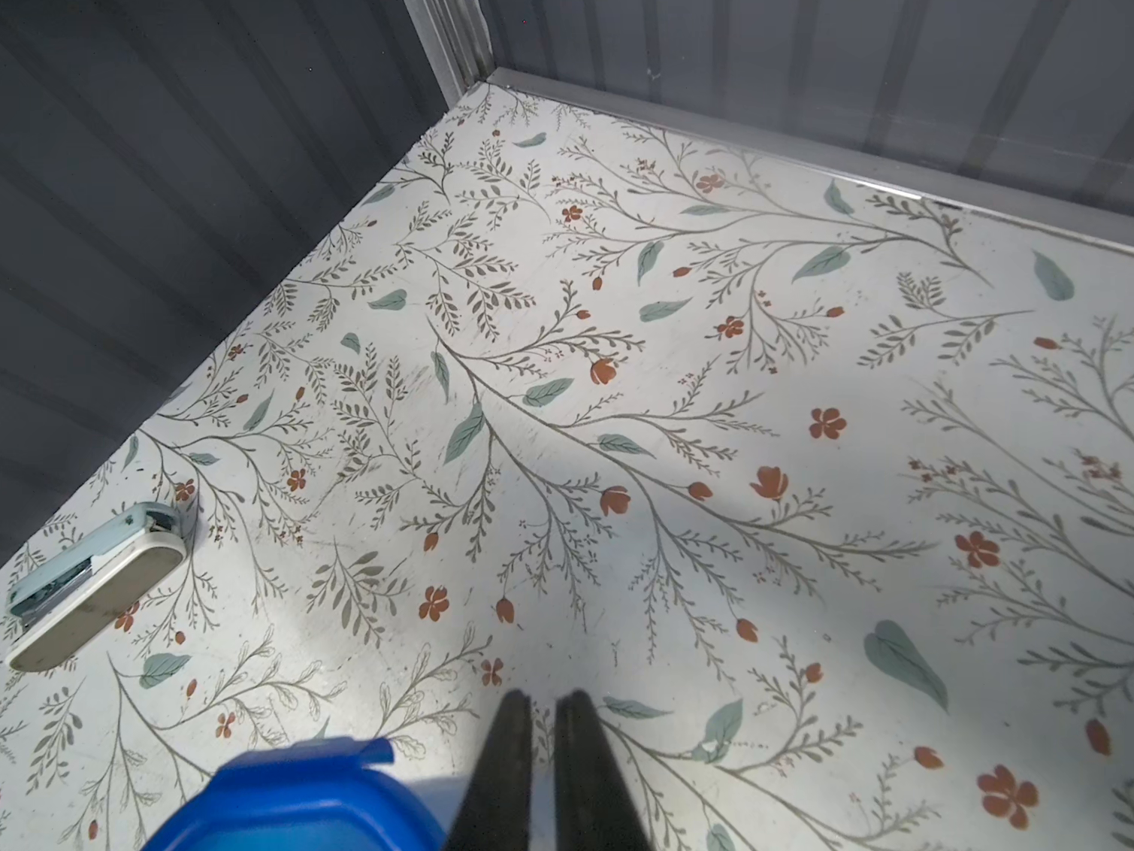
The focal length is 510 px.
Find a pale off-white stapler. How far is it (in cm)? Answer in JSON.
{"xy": [95, 588], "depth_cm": 28.9}
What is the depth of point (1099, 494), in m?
0.204
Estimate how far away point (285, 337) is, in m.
0.377
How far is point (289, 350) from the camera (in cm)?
37.0
